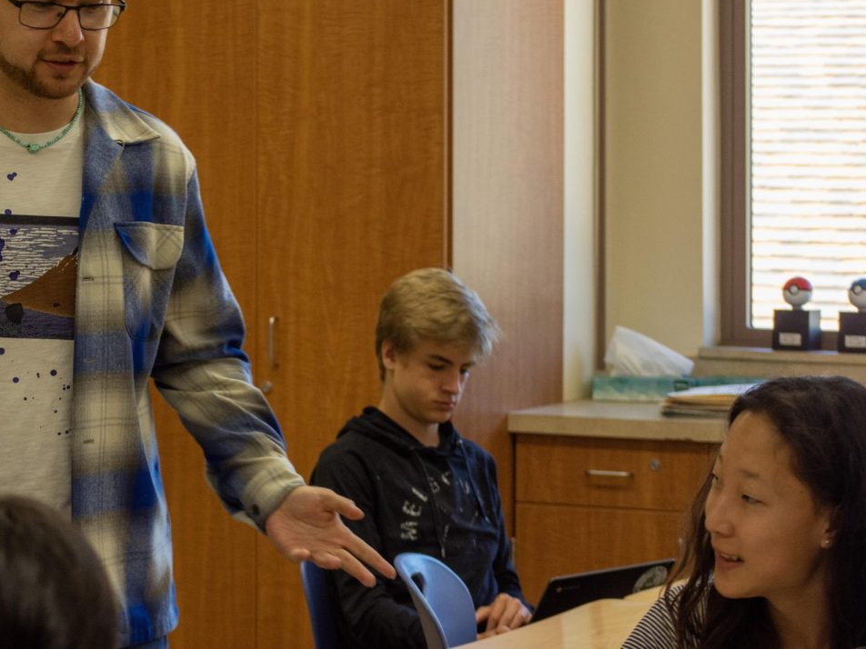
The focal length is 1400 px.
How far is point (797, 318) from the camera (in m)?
4.039
